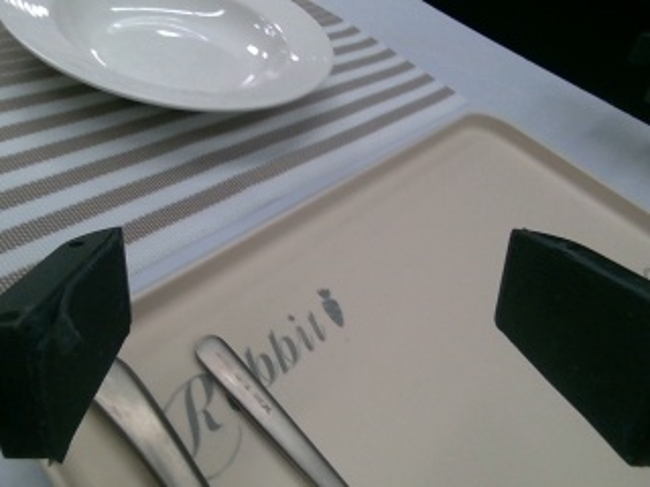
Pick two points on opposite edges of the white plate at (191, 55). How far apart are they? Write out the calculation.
Real size ≈ 18.2 cm
Edges: (37, 55), (332, 55)
Size in pixels = 332 − 37 = 295 px
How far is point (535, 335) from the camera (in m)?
0.091
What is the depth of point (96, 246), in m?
0.085
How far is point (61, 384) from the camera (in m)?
0.068
